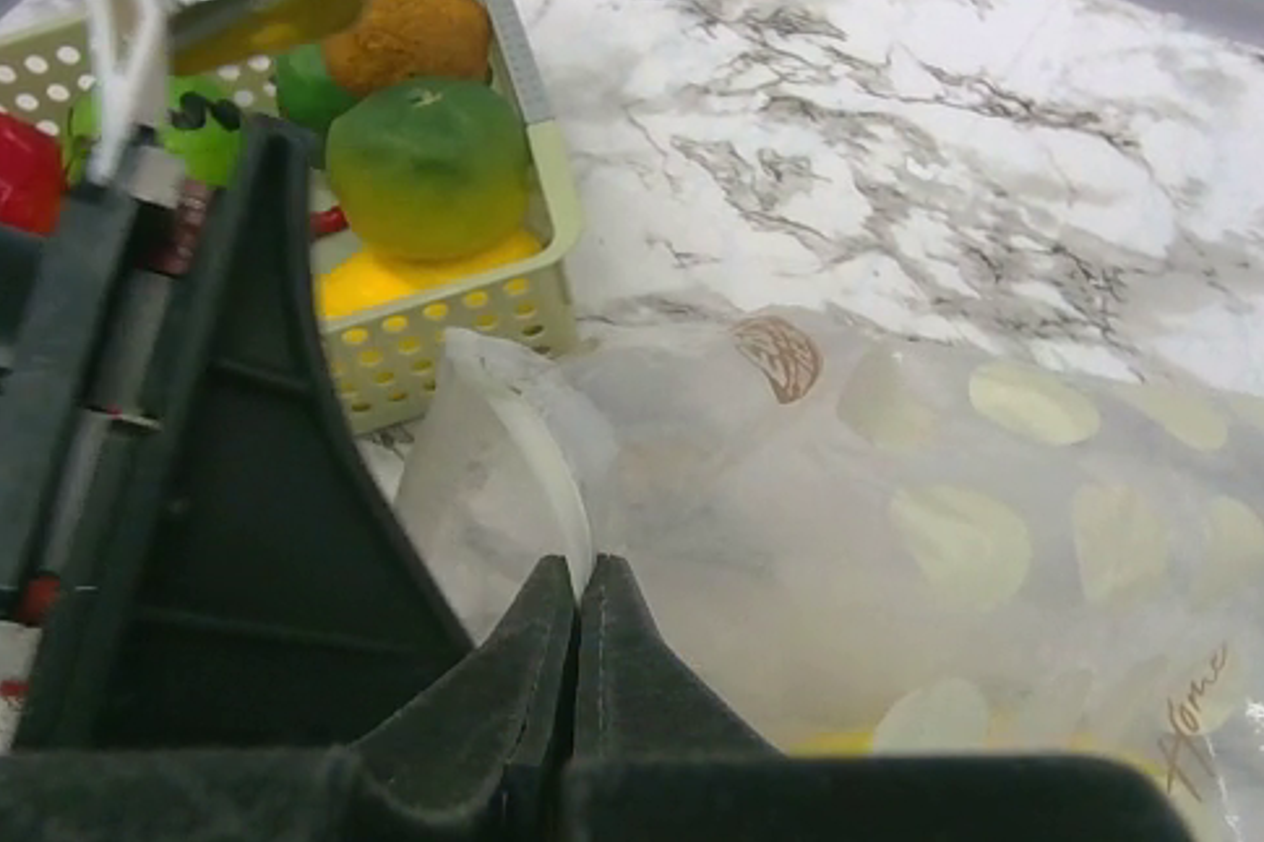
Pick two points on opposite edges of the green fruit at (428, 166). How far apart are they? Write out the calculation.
Real size ~ 6.2 cm
Edges: (428, 79), (428, 259)
Size in pixels = 259 - 79 = 180 px
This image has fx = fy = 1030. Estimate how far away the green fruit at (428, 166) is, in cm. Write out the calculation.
Distance = focal length * real size / size in pixels = 1030 * 6.2 / 180 = 35.5 cm
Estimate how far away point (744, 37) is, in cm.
49.8
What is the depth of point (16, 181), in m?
0.428
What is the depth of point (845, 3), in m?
0.501
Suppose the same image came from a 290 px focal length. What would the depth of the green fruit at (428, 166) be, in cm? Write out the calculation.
Distance = focal length * real size / size in pixels = 290 * 6.2 / 180 = 10.0 cm
